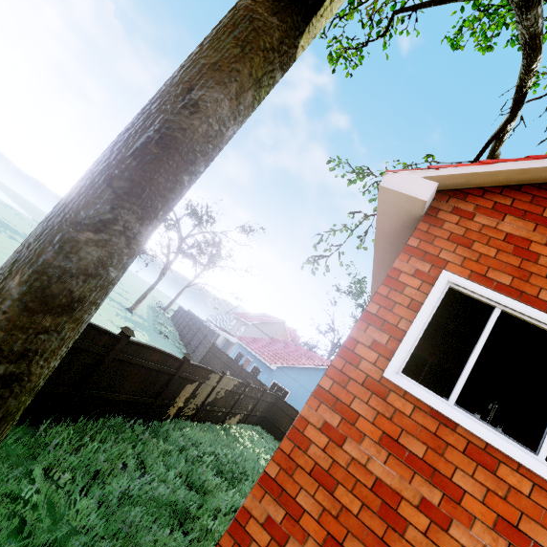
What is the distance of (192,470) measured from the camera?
28.9ft

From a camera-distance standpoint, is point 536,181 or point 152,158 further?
point 536,181

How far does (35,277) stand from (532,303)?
4.24 metres

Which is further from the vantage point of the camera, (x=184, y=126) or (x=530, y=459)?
(x=530, y=459)

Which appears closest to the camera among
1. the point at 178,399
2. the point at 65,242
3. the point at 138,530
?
the point at 65,242

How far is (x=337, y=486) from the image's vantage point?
2.91 meters

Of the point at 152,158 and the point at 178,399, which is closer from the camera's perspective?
the point at 152,158

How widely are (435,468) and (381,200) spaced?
120 inches

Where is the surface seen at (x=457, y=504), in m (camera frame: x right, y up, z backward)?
(1.57, -1.97, -2.65)

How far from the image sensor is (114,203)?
1756 millimetres

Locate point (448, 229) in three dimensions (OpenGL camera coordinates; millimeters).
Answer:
(2119, 531, -3738)

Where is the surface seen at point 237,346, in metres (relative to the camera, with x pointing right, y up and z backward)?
(-3.93, -7.94, -33.32)

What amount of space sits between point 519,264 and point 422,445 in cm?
219

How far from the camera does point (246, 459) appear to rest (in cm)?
1286

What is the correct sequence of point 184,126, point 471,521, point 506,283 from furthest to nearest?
1. point 506,283
2. point 471,521
3. point 184,126

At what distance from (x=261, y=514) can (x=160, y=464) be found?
6124mm

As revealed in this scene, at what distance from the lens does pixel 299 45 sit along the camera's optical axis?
2.21 metres

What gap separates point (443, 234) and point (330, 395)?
7.65 feet

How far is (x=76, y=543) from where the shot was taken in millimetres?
4639

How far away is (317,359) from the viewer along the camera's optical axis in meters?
27.8

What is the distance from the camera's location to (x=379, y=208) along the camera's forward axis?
432cm

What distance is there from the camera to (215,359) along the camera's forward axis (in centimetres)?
2323

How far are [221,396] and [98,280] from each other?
504 inches
